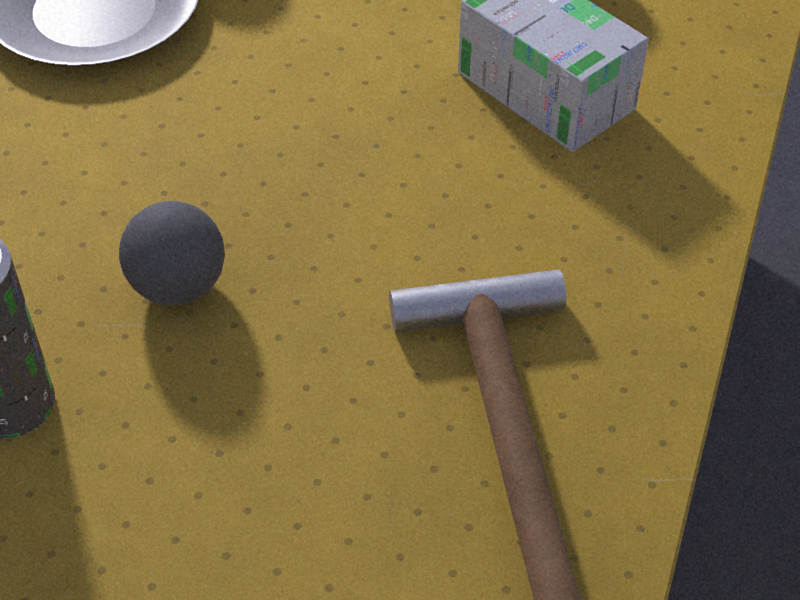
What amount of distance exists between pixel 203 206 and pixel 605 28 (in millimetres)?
309

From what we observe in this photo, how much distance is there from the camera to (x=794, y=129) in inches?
80.50

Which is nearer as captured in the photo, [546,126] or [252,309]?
[252,309]

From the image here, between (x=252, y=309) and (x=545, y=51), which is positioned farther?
(x=545, y=51)

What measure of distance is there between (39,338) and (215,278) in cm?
11.9

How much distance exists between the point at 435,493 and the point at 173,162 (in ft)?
1.08

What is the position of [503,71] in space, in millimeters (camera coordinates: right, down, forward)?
(75, -166, 986)

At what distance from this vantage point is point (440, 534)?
2.541 feet

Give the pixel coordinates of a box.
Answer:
[553,63]

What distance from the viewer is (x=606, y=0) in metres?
1.09

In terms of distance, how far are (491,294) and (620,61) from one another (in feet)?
0.68

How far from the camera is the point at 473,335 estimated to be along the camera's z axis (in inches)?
33.12

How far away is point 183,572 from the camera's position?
75.8cm

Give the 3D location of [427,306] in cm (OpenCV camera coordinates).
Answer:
(1.7, 0.4, 85.2)

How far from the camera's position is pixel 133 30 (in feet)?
3.47

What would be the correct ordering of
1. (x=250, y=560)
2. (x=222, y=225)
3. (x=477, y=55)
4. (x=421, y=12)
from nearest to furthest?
(x=250, y=560)
(x=222, y=225)
(x=477, y=55)
(x=421, y=12)

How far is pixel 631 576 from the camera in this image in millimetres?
758

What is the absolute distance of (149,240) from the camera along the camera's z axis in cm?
83.6
